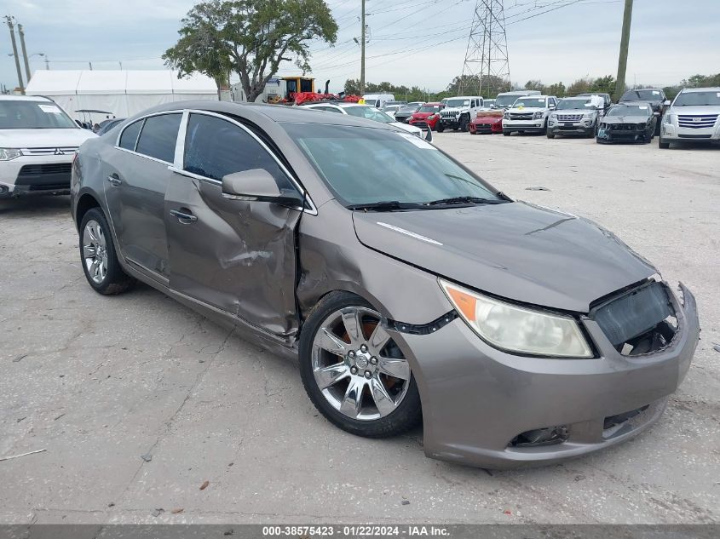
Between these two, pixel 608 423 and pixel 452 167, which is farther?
pixel 452 167

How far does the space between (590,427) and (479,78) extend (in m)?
61.6

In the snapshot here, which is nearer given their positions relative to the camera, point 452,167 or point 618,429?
point 618,429

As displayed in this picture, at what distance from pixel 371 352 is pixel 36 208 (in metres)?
8.77

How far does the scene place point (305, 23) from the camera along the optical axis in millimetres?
46375

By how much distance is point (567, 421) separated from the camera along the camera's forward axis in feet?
8.02

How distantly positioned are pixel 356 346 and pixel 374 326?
0.46 feet

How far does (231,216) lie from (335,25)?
47.9 m

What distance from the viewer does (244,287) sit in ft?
11.5

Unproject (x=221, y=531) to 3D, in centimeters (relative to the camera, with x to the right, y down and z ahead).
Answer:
(-53, 101, 234)

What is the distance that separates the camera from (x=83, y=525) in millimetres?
2367

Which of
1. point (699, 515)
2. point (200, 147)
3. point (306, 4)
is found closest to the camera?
point (699, 515)

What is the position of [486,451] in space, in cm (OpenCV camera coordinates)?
(52, 74, 249)

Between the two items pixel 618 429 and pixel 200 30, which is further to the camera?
pixel 200 30

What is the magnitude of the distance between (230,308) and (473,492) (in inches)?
69.6

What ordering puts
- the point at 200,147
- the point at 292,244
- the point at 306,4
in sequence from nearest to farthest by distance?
the point at 292,244, the point at 200,147, the point at 306,4

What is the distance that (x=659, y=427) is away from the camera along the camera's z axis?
3.07 metres

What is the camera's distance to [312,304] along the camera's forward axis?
3145 mm

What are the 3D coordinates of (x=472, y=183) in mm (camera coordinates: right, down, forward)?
(755, -577, 4086)

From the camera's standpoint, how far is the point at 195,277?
3.84m

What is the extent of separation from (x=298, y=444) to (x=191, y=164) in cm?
199

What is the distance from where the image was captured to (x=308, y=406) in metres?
3.31

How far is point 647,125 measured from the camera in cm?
2112
